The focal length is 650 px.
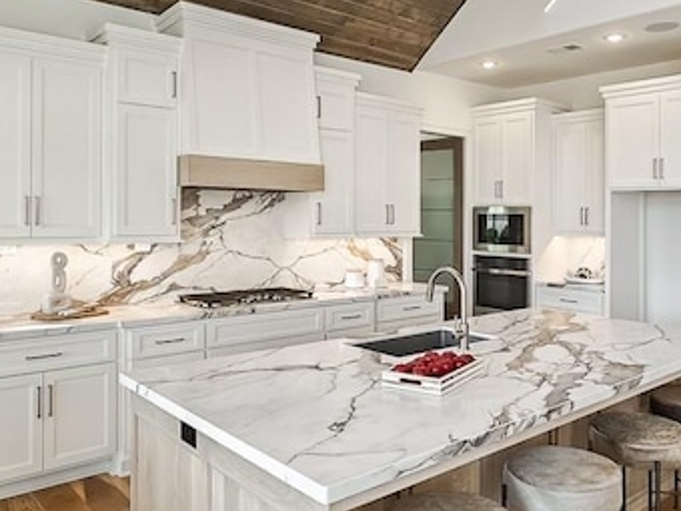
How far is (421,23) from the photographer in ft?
17.3

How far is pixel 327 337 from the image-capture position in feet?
15.3

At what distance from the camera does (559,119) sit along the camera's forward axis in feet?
19.1

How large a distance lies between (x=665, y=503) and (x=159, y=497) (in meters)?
2.55

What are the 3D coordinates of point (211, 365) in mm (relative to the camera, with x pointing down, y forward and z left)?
(414, 2508, 482)

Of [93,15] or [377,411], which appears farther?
[93,15]

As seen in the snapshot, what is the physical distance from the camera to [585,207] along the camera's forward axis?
18.4ft

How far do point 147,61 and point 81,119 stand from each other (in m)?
0.54

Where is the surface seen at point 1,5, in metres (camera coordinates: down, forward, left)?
(-1.45, 3.85, 1.95)

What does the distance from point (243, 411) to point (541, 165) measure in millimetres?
4538

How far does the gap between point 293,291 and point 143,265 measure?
106 cm

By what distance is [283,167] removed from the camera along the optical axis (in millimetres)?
4541

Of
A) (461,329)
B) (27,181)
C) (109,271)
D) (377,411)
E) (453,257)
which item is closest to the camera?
(377,411)

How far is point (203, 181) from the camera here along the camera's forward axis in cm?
419

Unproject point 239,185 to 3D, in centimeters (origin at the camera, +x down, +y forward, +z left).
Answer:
(-47, 435, 66)

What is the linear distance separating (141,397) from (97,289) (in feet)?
7.10

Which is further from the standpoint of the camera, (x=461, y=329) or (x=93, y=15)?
(x=93, y=15)

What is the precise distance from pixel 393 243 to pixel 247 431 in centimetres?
427

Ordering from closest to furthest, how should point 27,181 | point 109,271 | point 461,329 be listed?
point 461,329 → point 27,181 → point 109,271

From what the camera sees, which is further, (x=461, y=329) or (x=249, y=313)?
(x=249, y=313)

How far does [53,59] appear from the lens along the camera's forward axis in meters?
3.71

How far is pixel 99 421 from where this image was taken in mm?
3749

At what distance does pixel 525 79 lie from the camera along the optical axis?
6.19 m
